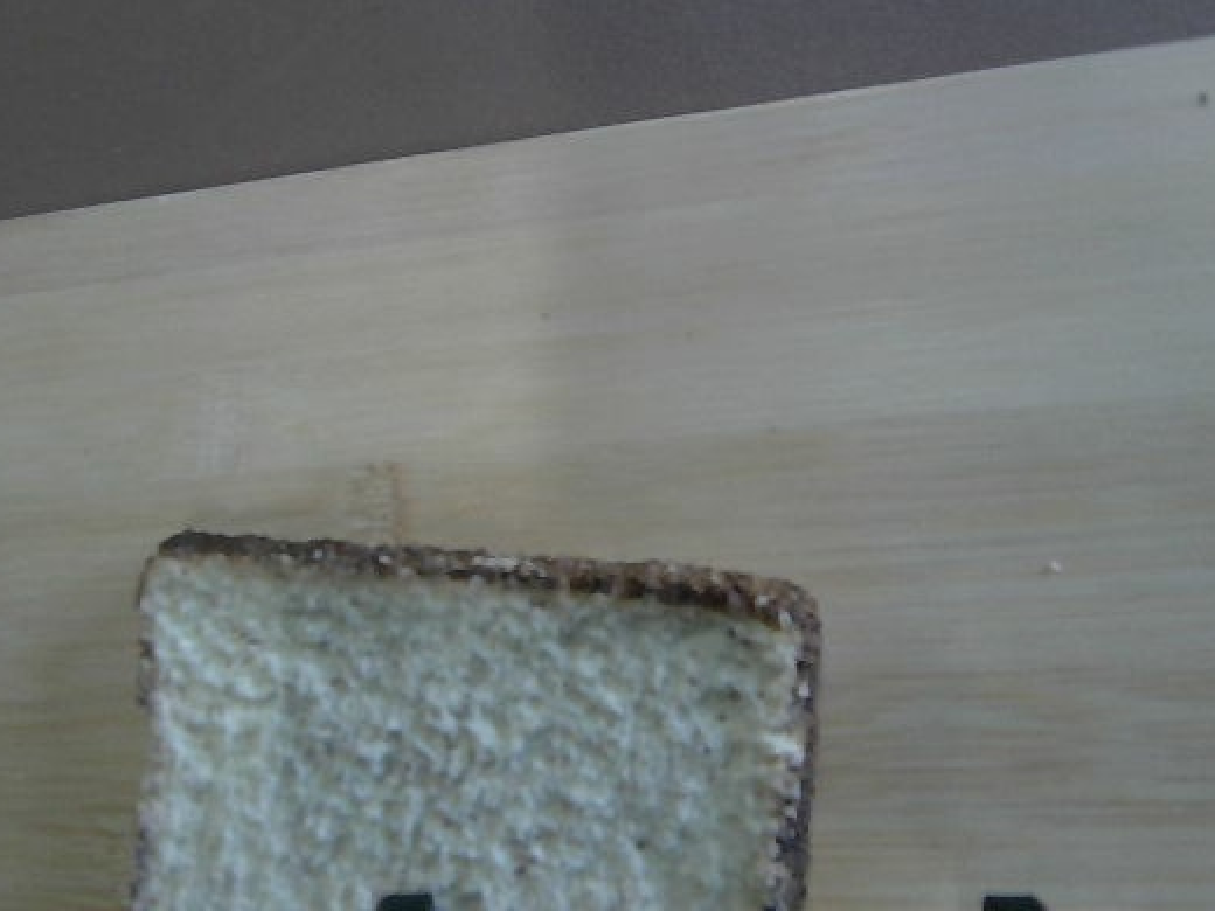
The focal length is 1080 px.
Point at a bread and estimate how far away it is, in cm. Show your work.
Location: (475, 729)
Endpoints: (152, 721), (813, 736)
Apparent size = sqrt((813 - 152)^2 + (736 - 721)^2) = 661 px
Actual size: about 10.6 cm
Distance from the camera = focal length * actual size / apparent size = 1080 * 10.6 / 661 = 17.3 cm
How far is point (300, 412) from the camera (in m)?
0.194
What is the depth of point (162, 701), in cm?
17.6
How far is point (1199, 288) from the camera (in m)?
0.162
